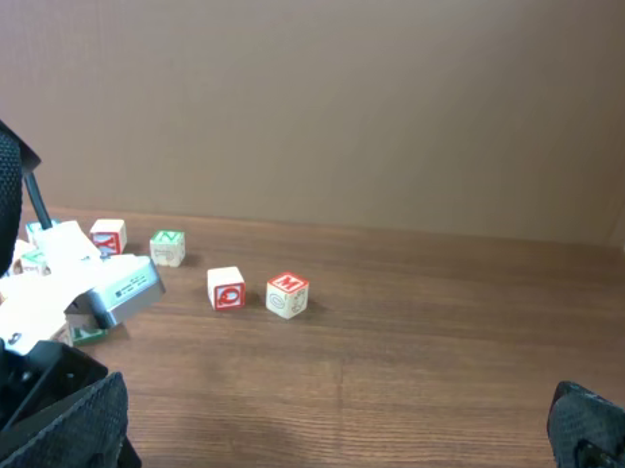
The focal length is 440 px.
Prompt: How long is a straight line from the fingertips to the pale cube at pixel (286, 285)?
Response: 13.2 in

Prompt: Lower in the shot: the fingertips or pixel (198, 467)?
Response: pixel (198, 467)

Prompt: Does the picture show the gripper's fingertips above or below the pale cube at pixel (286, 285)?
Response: below

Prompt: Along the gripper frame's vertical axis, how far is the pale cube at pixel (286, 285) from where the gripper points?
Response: 5.7 in down

